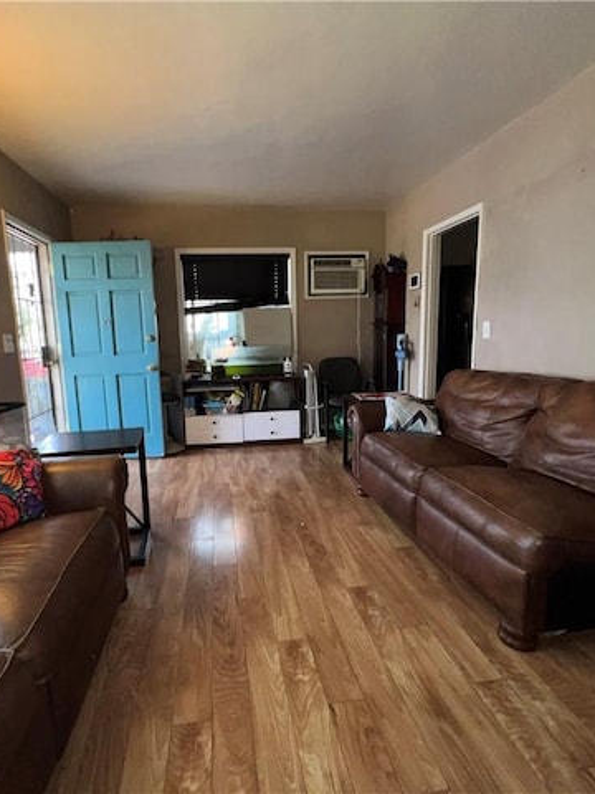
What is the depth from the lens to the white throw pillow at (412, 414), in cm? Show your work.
Edges: (385, 412), (437, 416)
True size across the line of sight ≈ 34.4 cm
Size in pixels = √((437 − 385)² + (416 − 412)²) = 52 px
Focal length ≈ 420 px
Depth = focal length × true size ÷ size in pixels = 420 × 34.4 ÷ 52 = 277.8 cm
